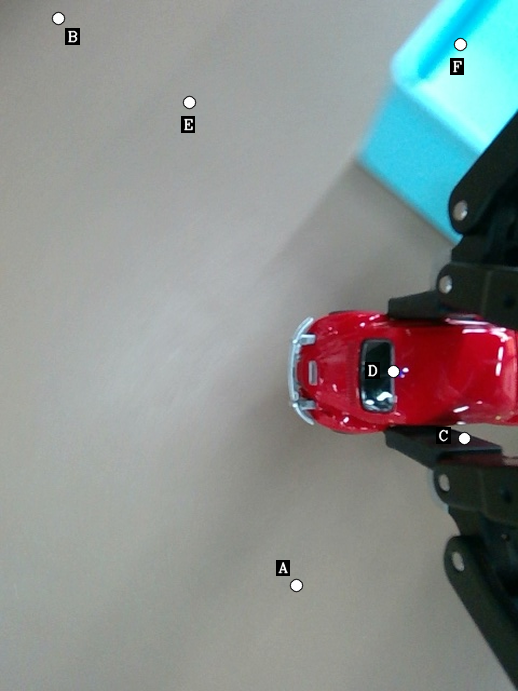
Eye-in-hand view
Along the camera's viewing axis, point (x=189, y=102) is 32 cm out.
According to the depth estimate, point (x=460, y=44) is 34 cm from the camera.
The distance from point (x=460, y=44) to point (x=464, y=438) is 36 cm.
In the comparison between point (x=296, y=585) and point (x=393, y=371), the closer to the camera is point (x=393, y=371).
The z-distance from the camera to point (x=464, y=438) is 14 cm.
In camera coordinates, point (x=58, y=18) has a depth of 31 cm.
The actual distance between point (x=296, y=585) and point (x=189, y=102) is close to 37 cm.
